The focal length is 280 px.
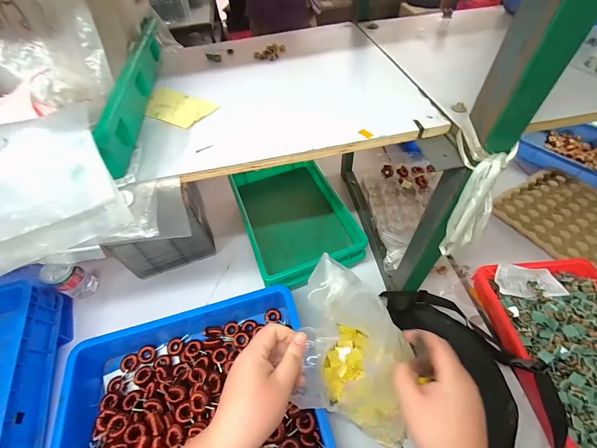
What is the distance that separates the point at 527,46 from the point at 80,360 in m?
0.791

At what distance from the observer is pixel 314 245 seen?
707 millimetres

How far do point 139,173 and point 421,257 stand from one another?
43.0cm

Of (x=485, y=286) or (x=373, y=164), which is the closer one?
(x=485, y=286)

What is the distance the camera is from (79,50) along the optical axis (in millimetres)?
315

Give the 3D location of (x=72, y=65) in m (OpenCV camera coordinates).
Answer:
(-0.271, -0.190, 0.331)

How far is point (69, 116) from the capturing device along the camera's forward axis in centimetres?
23.7

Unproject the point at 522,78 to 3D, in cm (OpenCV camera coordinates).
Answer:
(19.4, -12.6, 24.0)

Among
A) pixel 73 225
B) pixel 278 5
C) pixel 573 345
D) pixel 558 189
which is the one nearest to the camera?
pixel 73 225

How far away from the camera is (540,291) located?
57.1 centimetres

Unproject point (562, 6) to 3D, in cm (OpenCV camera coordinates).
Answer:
(19.4, -15.9, 20.3)

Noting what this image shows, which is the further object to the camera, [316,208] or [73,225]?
[316,208]

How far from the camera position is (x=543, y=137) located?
104.3 centimetres

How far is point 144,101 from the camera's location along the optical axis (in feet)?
1.348

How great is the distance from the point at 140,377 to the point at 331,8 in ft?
7.879

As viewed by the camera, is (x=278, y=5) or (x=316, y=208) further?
(x=278, y=5)

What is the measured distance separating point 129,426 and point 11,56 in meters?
0.579

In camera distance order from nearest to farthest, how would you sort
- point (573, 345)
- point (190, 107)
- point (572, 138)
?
point (190, 107) < point (573, 345) < point (572, 138)

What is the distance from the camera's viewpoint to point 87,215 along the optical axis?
0.260 metres

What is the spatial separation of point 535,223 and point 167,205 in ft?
2.976

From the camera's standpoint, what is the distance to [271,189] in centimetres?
82.3

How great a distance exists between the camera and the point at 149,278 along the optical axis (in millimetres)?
707

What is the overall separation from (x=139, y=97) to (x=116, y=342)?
49.6cm
